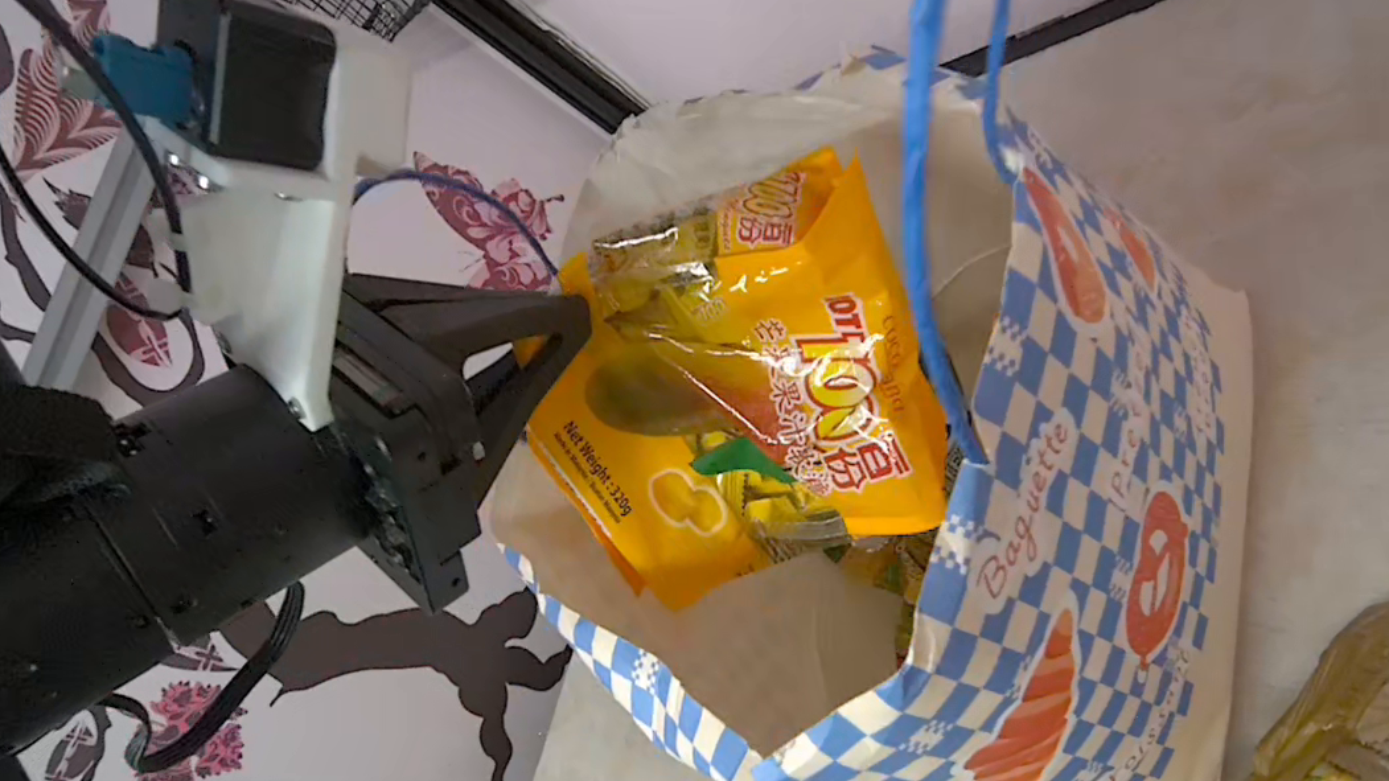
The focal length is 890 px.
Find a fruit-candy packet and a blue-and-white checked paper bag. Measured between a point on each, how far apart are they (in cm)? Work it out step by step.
Fruit-candy packet: pixel (736, 435), depth: about 34.1 cm
Blue-and-white checked paper bag: pixel (1088, 550), depth: about 27.3 cm
Difference across the image: about 11.7 cm
Depth difference = 34.1 - 27.3 = 6.8 cm
Straight-line distance = sqrt(difference across the image^2 + depth difference^2) = sqrt(11.7^2 + 6.8^2) = 13.5 cm
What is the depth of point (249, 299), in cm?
22.9
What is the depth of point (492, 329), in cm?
27.9
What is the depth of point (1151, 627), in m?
0.305
